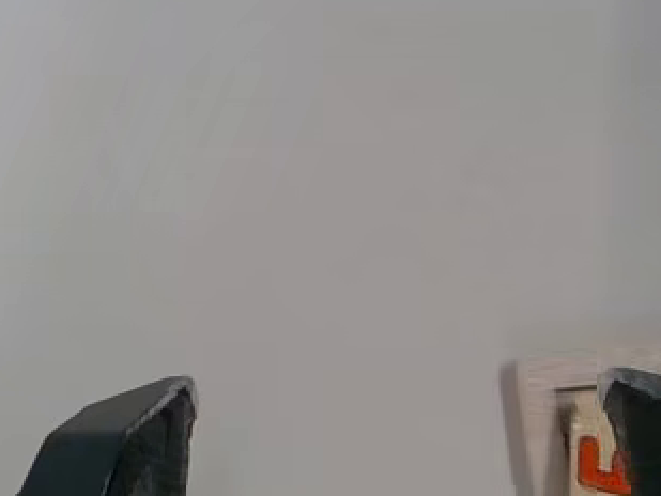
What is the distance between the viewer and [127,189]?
8.49 inches

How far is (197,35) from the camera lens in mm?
232

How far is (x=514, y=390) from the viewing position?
0.188 meters

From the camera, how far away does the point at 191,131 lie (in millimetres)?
220

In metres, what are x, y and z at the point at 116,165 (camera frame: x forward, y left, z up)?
(0.219, 0.055, 0.021)

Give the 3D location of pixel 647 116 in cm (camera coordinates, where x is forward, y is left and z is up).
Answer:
(21.1, -7.8, 3.2)

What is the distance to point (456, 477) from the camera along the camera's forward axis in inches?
7.13

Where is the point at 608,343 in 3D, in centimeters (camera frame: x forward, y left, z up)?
(19.0, -6.3, -2.2)

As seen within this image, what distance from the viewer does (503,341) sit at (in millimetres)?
193

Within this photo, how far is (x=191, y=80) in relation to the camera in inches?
8.92

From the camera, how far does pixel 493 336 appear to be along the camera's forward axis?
19.3 cm

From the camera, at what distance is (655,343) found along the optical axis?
7.44 inches
